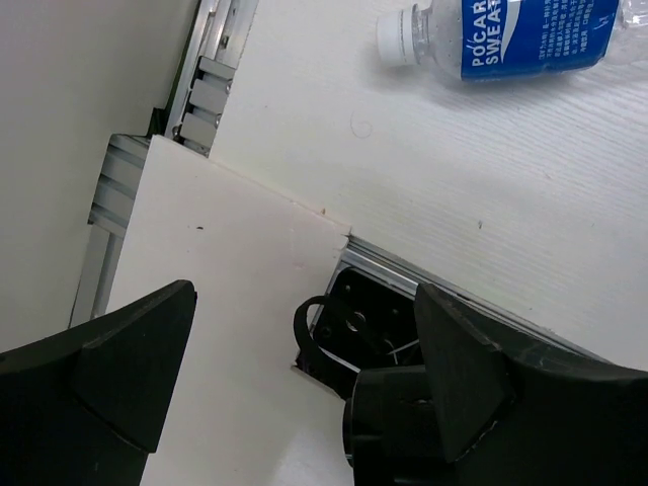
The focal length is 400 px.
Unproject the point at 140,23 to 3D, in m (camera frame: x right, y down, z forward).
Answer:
(-0.142, -0.180, 0.317)

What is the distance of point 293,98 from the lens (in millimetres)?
295

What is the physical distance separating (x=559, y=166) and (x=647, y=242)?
69mm

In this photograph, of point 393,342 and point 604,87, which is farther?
point 393,342

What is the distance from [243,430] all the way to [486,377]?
32.7 cm

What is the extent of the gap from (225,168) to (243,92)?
6.1cm

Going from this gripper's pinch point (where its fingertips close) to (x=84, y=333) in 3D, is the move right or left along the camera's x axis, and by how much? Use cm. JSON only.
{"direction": "left", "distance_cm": 4.9}

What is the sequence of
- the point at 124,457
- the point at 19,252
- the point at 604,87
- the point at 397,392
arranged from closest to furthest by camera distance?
the point at 124,457
the point at 397,392
the point at 604,87
the point at 19,252

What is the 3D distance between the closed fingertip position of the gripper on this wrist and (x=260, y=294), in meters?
0.186

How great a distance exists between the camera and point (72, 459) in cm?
8.0

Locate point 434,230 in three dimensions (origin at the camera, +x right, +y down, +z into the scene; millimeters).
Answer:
(83, -12, 279)

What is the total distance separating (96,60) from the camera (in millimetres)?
300

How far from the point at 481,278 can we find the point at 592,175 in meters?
0.092

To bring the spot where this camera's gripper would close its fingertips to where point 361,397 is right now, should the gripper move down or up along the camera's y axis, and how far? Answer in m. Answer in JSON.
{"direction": "down", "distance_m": 0.052}

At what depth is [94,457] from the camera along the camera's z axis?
87mm

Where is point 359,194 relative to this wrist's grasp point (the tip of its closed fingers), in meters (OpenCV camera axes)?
(0.037, -0.055, 0.142)

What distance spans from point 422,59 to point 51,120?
26.7 centimetres

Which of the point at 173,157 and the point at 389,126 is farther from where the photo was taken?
the point at 173,157

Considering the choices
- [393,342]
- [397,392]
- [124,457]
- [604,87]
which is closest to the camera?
[124,457]

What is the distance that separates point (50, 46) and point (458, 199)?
294mm

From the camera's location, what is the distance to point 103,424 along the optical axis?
0.296 ft

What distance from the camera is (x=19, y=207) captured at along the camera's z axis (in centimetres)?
30.1

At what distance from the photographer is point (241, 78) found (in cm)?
30.6

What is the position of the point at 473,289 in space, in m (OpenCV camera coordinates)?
(0.110, 0.030, 0.277)

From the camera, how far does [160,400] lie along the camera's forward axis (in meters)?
0.121

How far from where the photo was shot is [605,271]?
249 mm

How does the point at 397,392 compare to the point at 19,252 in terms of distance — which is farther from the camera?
the point at 19,252
